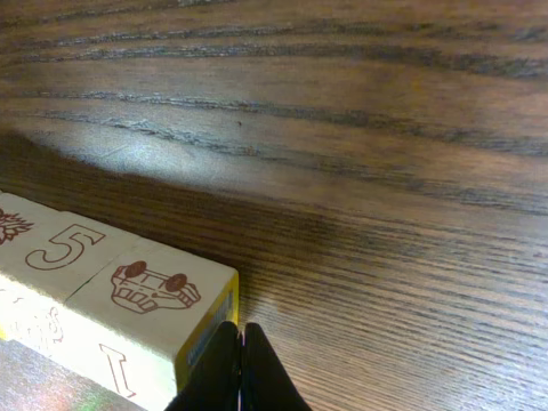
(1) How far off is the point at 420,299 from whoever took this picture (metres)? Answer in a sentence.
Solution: The point at 420,299 has a depth from the camera of 0.081 m.
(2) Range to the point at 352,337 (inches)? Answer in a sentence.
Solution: The point at 352,337 lies at roughly 3.7 in from the camera.
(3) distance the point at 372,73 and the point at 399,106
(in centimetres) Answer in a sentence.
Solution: In the real scene, the point at 372,73 and the point at 399,106 are separated by 0.7 cm, point to point.
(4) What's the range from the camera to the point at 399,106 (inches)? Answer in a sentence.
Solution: In this image, the depth of the point at 399,106 is roughly 2.5 in.
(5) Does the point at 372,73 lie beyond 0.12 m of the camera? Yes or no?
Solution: No.
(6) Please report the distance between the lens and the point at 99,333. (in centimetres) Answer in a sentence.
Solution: Relative to the camera, the point at 99,333 sits at a depth of 8.1 cm.
